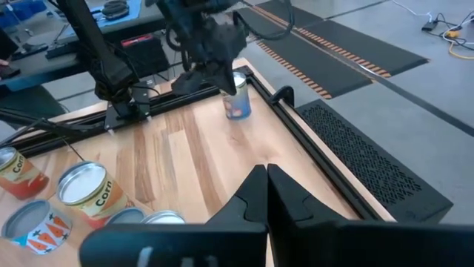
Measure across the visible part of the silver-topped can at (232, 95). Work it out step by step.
Real span ≈ 6.1 cm
Endpoints: (223, 98), (247, 93)
Span in pixels = sqrt((247 - 223)^2 + (98 - 93)^2) = 25 px
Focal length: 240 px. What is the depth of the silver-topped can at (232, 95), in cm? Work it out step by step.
Depth = focal length * real span / span in pixels = 240 * 6.1 / 25 = 58.6 cm
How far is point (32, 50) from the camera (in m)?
1.07
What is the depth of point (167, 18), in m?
0.38
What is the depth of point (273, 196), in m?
0.08
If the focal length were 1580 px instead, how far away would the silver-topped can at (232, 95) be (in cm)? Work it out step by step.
Depth = focal length * real span / span in pixels = 1580 * 6.1 / 25 = 385.5 cm
